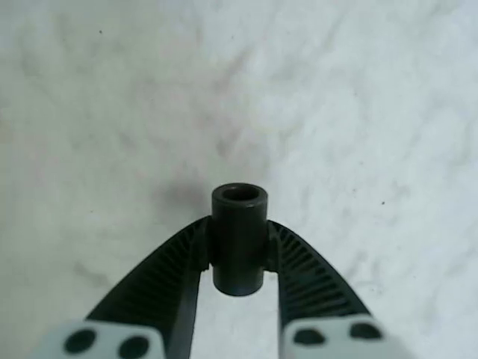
Q: Let's figure out how wide the black sleeve seen at x=239, y=217 is. (Unit: millimetres) Number only.
A: 18
Q: Before I go further, how long is the black sleeve seen at x=239, y=217 (millimetres)? Number only.
A: 42
